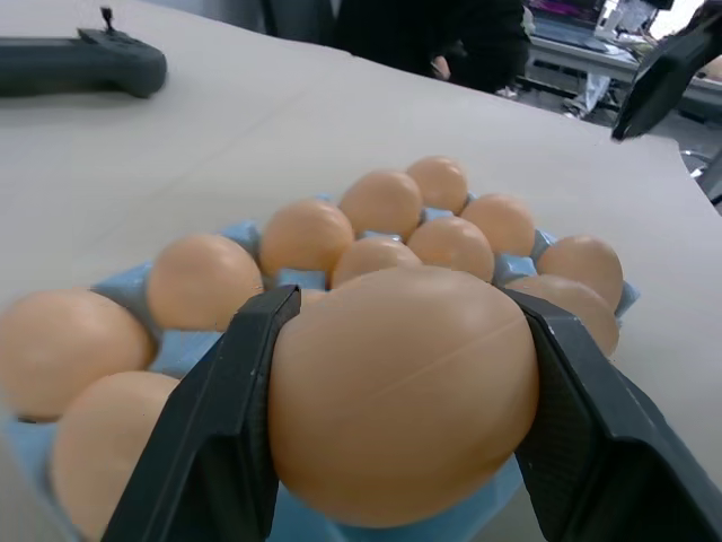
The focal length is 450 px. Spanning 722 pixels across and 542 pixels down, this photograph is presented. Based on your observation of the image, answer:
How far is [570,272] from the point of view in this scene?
0.717ft

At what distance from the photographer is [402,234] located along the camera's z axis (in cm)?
23.6

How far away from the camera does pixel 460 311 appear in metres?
0.07

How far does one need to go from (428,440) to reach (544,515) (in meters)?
0.02

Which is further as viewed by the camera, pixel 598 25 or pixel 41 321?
pixel 598 25

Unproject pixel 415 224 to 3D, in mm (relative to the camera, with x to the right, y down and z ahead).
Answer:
(30, -26, 241)

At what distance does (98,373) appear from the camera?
136mm

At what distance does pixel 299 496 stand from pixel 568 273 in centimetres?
19.0

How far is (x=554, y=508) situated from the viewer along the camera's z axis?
0.216ft

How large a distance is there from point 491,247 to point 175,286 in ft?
0.52

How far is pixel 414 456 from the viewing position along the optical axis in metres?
0.07

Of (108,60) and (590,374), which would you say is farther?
(108,60)

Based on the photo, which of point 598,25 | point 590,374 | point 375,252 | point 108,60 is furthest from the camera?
point 598,25

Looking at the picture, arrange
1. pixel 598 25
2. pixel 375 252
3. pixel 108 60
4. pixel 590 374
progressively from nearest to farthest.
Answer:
pixel 590 374
pixel 375 252
pixel 108 60
pixel 598 25

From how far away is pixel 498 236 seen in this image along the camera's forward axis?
0.774 ft

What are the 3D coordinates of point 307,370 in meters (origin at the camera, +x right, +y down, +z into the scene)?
(-0.008, 0.015, 0.068)

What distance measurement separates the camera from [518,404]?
0.229ft

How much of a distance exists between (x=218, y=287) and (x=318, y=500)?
0.378 ft

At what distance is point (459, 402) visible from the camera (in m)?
0.07

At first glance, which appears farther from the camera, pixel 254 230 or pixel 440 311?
pixel 254 230

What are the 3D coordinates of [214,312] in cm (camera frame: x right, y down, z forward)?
(-5.5, 1.5, 16.7)

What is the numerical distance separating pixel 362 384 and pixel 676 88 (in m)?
0.18

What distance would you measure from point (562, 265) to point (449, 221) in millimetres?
63
